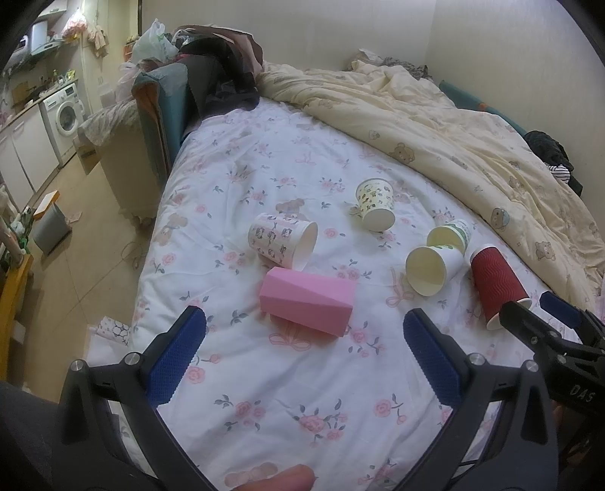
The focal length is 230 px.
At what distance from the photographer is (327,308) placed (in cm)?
22.3

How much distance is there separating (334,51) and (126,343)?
1.804 metres

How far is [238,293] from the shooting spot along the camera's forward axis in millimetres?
275

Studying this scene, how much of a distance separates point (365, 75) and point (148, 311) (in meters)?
1.395

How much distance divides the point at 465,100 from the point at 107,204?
7.279ft

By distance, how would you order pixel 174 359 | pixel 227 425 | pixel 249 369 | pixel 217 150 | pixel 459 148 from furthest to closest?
pixel 459 148 → pixel 217 150 → pixel 249 369 → pixel 227 425 → pixel 174 359

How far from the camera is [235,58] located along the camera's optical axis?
0.804m

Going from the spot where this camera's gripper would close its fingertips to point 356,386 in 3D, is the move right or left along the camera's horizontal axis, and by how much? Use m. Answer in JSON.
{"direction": "right", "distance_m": 0.058}

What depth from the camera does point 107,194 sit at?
1.049 m

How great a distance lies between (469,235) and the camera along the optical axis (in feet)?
1.100

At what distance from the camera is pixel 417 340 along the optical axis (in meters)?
0.092

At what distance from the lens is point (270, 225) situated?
0.936 ft

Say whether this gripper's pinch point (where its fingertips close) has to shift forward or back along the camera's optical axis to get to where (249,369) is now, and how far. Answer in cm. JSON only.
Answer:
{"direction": "forward", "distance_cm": 8.1}

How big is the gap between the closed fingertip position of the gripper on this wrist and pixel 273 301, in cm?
11.5

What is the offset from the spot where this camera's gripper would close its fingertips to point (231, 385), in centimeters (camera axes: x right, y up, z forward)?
(-7.2, -10.9, 6.3)

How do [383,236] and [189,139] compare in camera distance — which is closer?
[383,236]

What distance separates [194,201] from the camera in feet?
1.150

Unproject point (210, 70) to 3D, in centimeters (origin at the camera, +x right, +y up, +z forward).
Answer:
(-33.5, 61.9, 61.9)

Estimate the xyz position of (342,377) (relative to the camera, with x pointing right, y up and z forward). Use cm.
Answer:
(4.2, -14.8, 22.1)

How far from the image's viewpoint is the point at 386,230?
15.26 inches

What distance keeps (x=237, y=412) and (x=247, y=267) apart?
18.4 cm

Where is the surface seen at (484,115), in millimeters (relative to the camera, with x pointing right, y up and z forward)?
(764, 536, 645)

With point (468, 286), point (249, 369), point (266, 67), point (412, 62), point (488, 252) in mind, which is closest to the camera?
point (249, 369)

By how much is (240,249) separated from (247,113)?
0.549 meters

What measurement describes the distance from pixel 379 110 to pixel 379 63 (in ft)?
3.559

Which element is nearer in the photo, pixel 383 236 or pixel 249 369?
pixel 249 369

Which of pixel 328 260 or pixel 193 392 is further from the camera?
pixel 328 260
